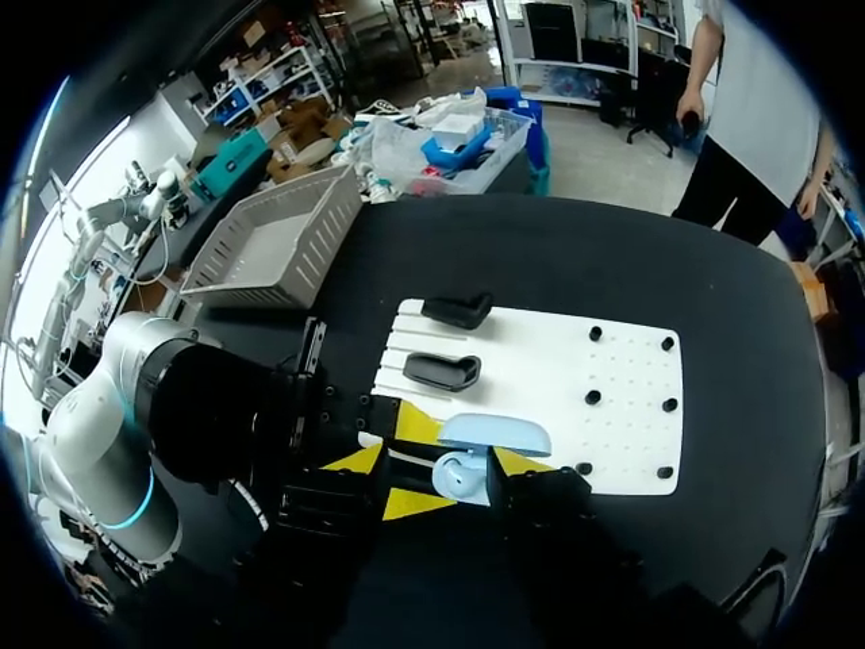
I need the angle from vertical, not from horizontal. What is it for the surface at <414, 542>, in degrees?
90
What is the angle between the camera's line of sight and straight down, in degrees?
32
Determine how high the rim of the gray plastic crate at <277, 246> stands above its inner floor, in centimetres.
8
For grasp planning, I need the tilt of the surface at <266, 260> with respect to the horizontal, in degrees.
1
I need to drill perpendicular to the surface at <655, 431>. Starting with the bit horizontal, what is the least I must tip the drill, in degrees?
89
